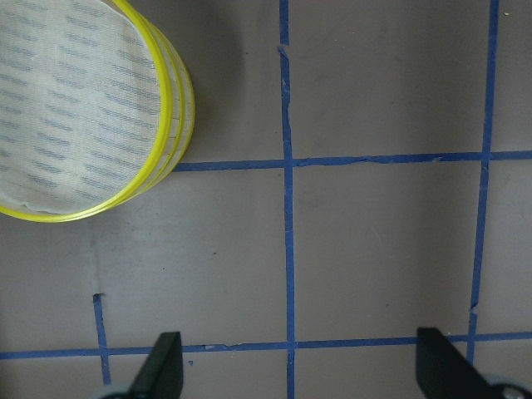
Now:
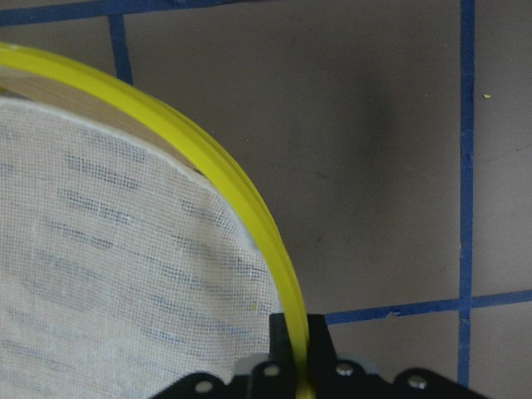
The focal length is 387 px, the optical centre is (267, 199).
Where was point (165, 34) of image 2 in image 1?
out of view
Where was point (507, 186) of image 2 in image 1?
[517, 75]
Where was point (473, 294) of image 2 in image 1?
[492, 150]
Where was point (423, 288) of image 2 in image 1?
[458, 142]
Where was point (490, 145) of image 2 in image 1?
[507, 47]
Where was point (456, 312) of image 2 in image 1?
[479, 162]
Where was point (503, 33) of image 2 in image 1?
out of view
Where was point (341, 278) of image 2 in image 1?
[404, 131]
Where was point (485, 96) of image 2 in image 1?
[506, 14]
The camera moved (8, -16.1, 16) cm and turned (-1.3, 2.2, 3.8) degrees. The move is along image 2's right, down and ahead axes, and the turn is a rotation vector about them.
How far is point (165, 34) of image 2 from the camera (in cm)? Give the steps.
Match in image 1: out of view, so can't triangulate
Depth ~ 25.5 cm
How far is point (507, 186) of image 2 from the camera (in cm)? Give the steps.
Match in image 1: (517, 75)
Lens distortion: small
Corrected for the turn = (517, 75) rotated by (1.3, -2.2, -3.8) degrees = (489, 53)
Disparity in y = 53 - 186 = -133 px
Pixels from centre = 53 - 199 = -146 px
Depth = (focal length * move down - pixels from centre * move ahead) / disparity = (387 * (-16.1) - (-146) * 16) / (-133) = (-6230.7 - (-2336)) / (-133) = -3894.7 / (-133) = 29.3 cm
